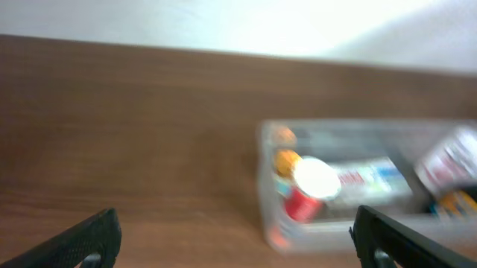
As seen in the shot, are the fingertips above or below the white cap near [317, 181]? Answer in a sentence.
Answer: The fingertips appear below the white cap near [317, 181] in the shot.
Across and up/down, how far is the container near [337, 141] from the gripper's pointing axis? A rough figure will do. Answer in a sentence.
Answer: To line the gripper up with the container near [337, 141] in its own frame, it should move 13 centimetres right and 8 centimetres down.
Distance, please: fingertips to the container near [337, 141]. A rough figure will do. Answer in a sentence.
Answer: The gap from the gripper tips to the container near [337, 141] is around 26 centimetres.
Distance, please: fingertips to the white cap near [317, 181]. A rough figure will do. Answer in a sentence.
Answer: The straight-line distance between the gripper tips and the white cap near [317, 181] is 12 centimetres.
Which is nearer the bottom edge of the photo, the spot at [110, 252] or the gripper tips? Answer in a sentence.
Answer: The spot at [110, 252] is closer to the bottom edge than the gripper tips.
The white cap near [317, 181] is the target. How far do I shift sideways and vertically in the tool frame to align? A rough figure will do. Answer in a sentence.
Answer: To center the white cap near [317, 181] on the tool axis, the gripper moves 6 centimetres right and 5 centimetres down.
